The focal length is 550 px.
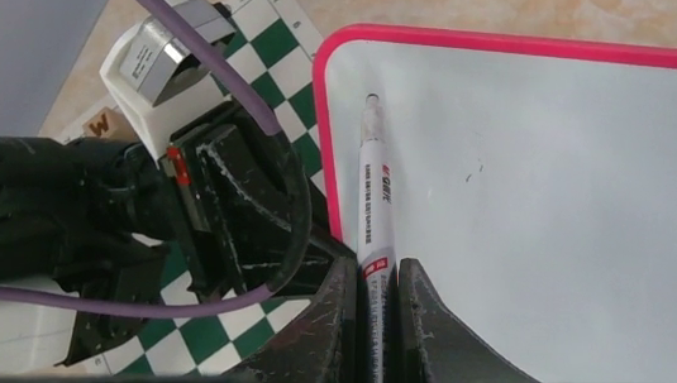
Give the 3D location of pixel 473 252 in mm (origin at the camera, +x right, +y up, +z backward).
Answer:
(65, -29, -255)

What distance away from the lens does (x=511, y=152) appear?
8.94 inches

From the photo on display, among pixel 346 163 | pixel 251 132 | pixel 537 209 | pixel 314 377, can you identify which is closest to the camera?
pixel 314 377

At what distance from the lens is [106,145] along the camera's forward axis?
33.7cm

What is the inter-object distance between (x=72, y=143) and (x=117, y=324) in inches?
4.46

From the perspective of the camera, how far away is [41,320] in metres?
0.323

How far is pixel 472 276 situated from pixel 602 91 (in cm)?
10.7

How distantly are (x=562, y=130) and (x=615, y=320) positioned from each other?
9.4cm

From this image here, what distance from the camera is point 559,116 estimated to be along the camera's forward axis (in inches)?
8.25

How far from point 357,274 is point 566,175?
133 mm

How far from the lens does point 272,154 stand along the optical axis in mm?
298

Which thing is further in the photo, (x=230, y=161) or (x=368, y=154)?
(x=230, y=161)

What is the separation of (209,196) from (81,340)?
5.43 inches

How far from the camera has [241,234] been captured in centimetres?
29.2

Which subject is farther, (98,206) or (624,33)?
(624,33)

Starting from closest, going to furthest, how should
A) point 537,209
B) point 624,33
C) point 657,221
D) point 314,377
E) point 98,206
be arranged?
1. point 314,377
2. point 657,221
3. point 537,209
4. point 98,206
5. point 624,33

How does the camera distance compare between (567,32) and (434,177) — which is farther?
(567,32)

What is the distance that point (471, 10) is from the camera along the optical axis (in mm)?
444

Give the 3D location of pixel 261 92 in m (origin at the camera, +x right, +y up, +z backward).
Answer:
(-0.067, 0.088, -0.498)

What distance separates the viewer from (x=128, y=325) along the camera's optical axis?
0.364m

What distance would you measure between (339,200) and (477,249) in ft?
0.236

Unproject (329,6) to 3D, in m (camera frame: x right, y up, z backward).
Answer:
(-0.007, 0.165, -0.494)

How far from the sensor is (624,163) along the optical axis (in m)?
0.205
